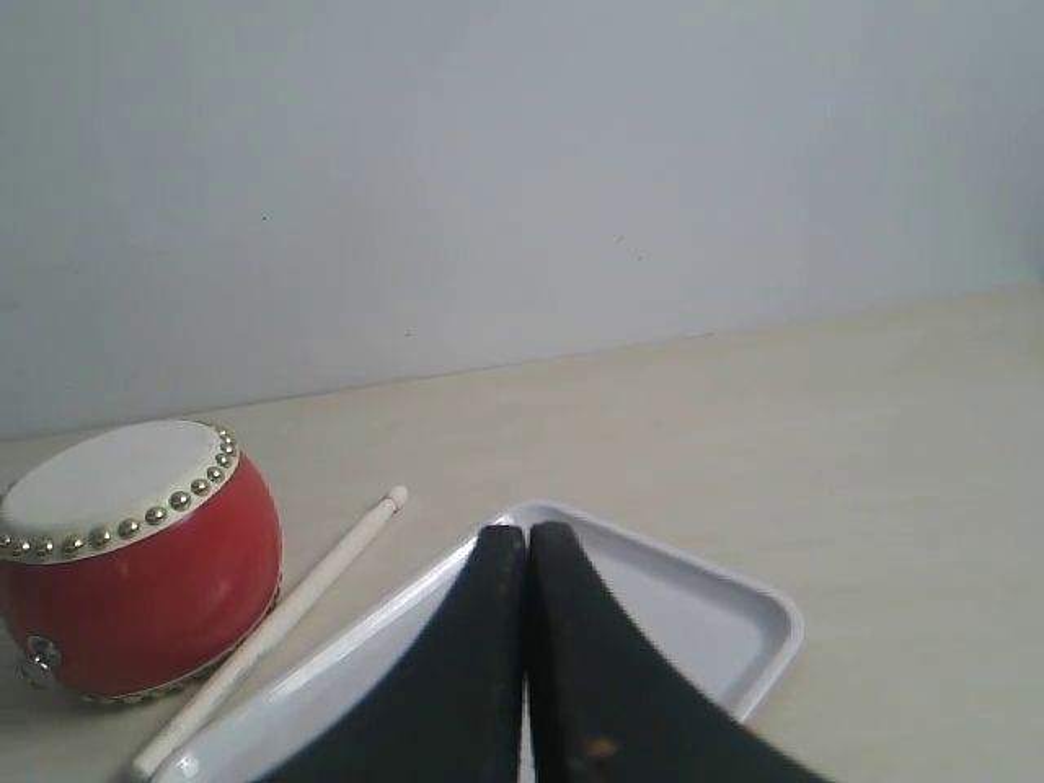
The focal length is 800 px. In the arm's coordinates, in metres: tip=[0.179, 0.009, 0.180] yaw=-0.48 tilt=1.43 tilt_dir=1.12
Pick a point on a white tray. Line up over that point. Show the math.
White tray: pixel (718, 612)
Going straight down, the gripper lands: below the picture
Error right in the picture ≈ 0.063 m
Error up in the picture ≈ 0.203 m
Picture right, in the arm's axes = (cos(yaw), sin(yaw)) = (cos(-0.48), sin(-0.48)) = (0.887, -0.462)
Picture up, in the arm's axes = (-sin(yaw), cos(yaw)) = (0.462, 0.887)
Move = error right * picture right + error up * picture up = 0.063 * (0.887, -0.462) + 0.203 * (0.462, 0.887) = (0.150, 0.151) m
New position = tip + move = (0.179, 0.009) + (0.150, 0.151) = (0.329, 0.160) m
Distance to move = sqrt(0.150^2 + 0.151^2) = 0.213 m
Lined up before moving (within 0.02 m)? 0.213 >= 0.02, so no
